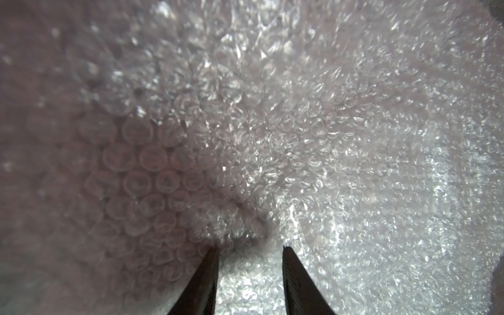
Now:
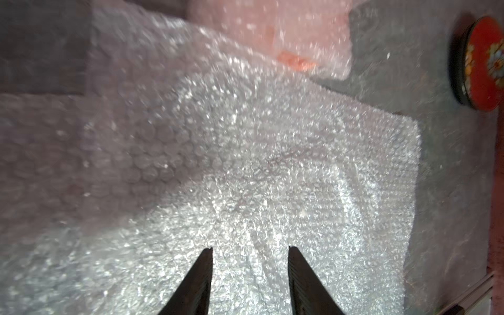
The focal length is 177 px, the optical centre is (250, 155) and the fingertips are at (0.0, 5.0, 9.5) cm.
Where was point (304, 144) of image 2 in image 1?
[394, 83]
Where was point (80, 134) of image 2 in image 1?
out of view
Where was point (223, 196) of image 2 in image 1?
[260, 160]
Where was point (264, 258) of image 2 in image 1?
[317, 259]
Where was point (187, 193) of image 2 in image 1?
[201, 149]
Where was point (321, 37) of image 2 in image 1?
out of view
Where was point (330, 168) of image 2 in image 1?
[427, 128]
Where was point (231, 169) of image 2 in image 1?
[276, 114]
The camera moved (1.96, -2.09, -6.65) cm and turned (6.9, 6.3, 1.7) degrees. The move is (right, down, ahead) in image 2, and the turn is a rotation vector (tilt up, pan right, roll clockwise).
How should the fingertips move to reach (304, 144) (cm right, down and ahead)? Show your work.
Same point in image 1: (394, 83)
Lens distortion: small
Corrected for the turn = (394, 83) rotated by (-6.9, -6.3, -1.7) degrees = (358, 108)
Parallax in x = 358 - 304 = 54 px
Pixels from centre = 358 - 250 = 108 px
Depth = (focal length · move right - pixels from centre · move ahead) / parallax = (177 · 1.96 - 108 · (-6.65)) / 54 = (346.92 - (-718.2)) / 54 = 1065.12 / 54 = 19.7 cm
Right of the camera = (x - centre x) · depth / focal length = (304 - 250) · 19.7 / 177 = 6.0 cm
Down from the camera = (y - centre y) · depth / focal length = (144 - 155) · 19.7 / 177 = -1.2 cm
From the fingertips = (right, down, depth) - fingertips = (6.0, -1.2, 19.7) - (0.0, 5.0, 9.5) = (6.0, -6.2, 10.2) cm
Between the fingers? no
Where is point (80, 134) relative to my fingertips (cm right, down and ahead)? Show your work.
Same point in image 1: out of view, so can't triangulate
Estimated depth ≈ 11.8 cm
Right of the camera = (x - centre x) · depth / focal length = (80 - 250) · 11.8 / 177 = -11.3 cm
Down from the camera = (y - centre y) · depth / focal length = (134 - 155) · 11.8 / 177 = -1.4 cm
From the fingertips = (right, down, depth) - fingertips = (-11.3, -1.4, 11.8) - (0.0, 5.0, 9.5) = (-11.3, -6.4, 2.3) cm
Between the fingers? no
